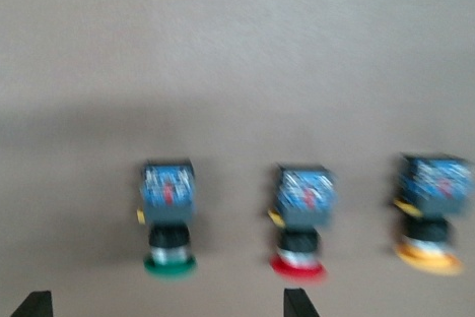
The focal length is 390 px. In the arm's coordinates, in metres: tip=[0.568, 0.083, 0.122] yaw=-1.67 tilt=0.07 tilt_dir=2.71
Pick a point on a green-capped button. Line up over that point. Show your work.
Green-capped button: pixel (168, 213)
Going straight down, the gripper lands at: (179, 218)
Gap right in the picture ~ -0.007 m
Gap up in the picture ~ 0.003 m
Picture right, in the arm's axes = (cos(yaw), sin(yaw)) = (cos(-1.67), sin(-1.67)) = (-0.099, -0.995)
Picture up, in the arm's axes = (-sin(yaw), cos(yaw)) = (0.995, -0.099)
Move = gap right * picture right + gap up * picture up = -0.007 * (-0.099, -0.995) + 0.003 * (0.995, -0.099) = (0.004, 0.007) m
New position = tip + move = (0.568, 0.083) + (0.004, 0.007) = (0.572, 0.090) m
Distance to move = sqrt(0.004**2 + 0.007**2) = 0.008 m
Lined up before moving (within 0.02 m)? 0.008 < 0.02, so yes
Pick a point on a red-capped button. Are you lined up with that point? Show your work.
Red-capped button: pixel (300, 213)
Going straight down, the gripper lands at: (179, 218)
Gap right in the picture ~ 0.079 m
Gap up in the picture ~ 0.002 m
Picture right, in the arm's axes = (cos(yaw), sin(yaw)) = (cos(-1.67), sin(-1.67)) = (-0.099, -0.995)
Picture up, in the arm's axes = (-sin(yaw), cos(yaw)) = (0.995, -0.099)
Move = gap right * picture right + gap up * picture up = 0.079 * (-0.099, -0.995) + 0.002 * (0.995, -0.099) = (-0.006, -0.079) m
New position = tip + move = (0.568, 0.083) + (-0.006, -0.079) = (0.562, 0.004) m
Distance to move = sqrt((-0.006)**2 + (-0.079)**2) = 0.079 m
Lined up (within 0.02 m)? 0.079 >= 0.02, so no
